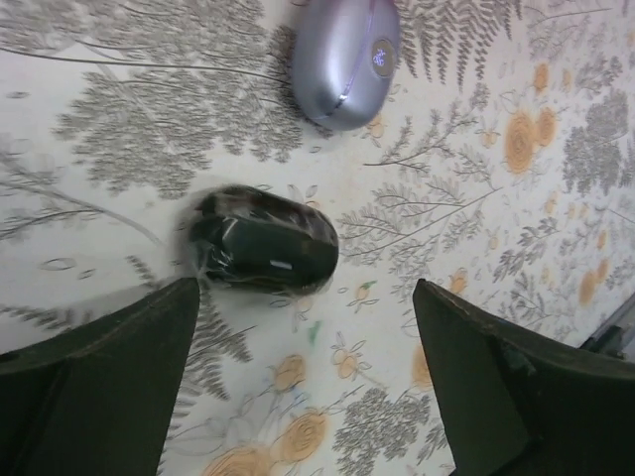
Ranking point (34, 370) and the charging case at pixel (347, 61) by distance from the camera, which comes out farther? My answer is the charging case at pixel (347, 61).
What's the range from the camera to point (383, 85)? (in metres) Point (383, 85) sits about 0.168m away.
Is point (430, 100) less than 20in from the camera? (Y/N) Y
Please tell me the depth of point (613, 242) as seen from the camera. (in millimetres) Close to 437mm.
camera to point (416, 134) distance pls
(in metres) Point (416, 134) sits about 0.221m away.
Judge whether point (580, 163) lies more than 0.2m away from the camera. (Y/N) Y
